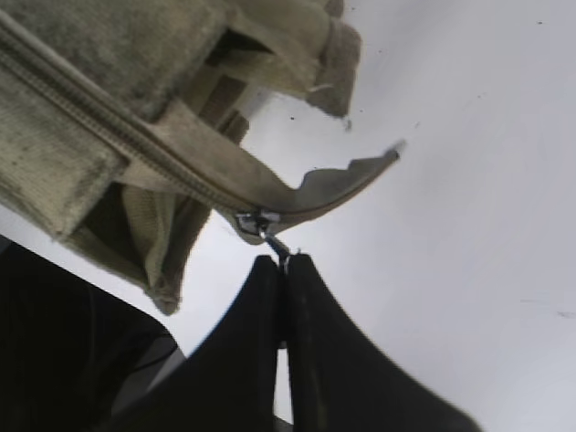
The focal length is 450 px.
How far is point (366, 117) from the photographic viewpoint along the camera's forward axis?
30.3cm

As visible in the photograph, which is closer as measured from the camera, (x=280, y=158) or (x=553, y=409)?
(x=280, y=158)

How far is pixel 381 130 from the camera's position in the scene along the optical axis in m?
0.306

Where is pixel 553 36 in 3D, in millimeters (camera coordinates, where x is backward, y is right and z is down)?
(-284, 170, -115)

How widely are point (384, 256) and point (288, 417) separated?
0.519 ft

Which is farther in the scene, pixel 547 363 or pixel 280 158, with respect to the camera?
pixel 547 363

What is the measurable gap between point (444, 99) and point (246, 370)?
0.272 meters

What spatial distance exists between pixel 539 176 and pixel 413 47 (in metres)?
0.125

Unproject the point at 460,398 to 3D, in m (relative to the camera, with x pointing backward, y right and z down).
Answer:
(-0.363, 0.137, 0.144)

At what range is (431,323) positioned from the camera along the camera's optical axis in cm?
34.5

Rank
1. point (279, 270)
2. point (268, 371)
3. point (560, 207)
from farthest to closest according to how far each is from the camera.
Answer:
point (560, 207) > point (279, 270) > point (268, 371)

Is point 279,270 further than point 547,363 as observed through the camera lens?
No

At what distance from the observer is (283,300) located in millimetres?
108

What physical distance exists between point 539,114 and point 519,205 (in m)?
0.063

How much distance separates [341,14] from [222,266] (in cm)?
19.5

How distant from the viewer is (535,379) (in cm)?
35.5

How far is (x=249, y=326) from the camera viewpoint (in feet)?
0.279

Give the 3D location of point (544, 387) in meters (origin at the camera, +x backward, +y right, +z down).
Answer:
(-0.356, 0.200, 0.134)

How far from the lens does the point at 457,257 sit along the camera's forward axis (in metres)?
0.329

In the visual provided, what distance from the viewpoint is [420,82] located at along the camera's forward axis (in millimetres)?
295

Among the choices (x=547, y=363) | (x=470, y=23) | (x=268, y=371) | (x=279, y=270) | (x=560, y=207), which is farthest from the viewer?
(x=547, y=363)

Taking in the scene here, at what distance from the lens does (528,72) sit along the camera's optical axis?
0.955 feet

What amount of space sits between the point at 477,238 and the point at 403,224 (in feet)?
0.179
